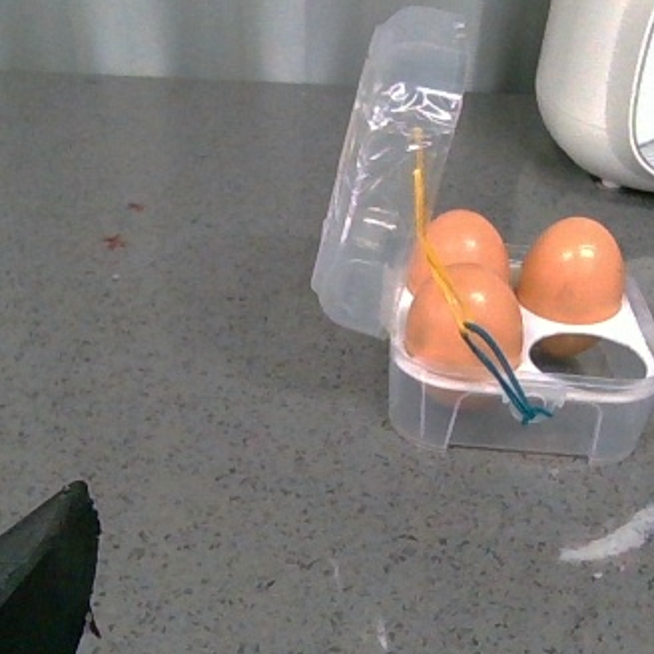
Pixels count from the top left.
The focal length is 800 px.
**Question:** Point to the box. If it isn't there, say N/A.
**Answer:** (513, 413)

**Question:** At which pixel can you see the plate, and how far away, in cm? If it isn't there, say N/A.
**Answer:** N/A

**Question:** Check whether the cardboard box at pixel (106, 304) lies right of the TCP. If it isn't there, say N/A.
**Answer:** N/A

